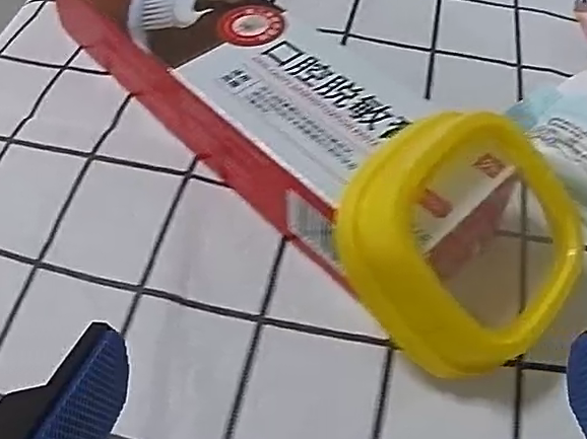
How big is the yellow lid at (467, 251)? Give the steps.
Actual size ≈ 6.7 cm
Endpoints: (387, 143), (535, 341)
Size in the image = sqrt((535 - 387)^2 + (341 - 143)^2) = 247 px
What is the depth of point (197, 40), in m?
0.209
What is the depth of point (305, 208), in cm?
17.8
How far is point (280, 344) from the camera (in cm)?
17.5
